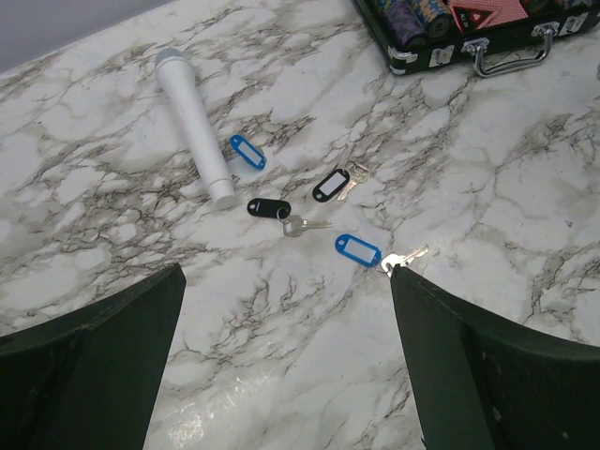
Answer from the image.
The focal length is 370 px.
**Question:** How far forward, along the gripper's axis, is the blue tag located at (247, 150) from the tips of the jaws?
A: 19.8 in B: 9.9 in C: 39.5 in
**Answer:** B

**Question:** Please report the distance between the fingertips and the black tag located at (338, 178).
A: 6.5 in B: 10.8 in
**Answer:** B

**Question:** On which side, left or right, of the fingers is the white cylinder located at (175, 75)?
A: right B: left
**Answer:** B

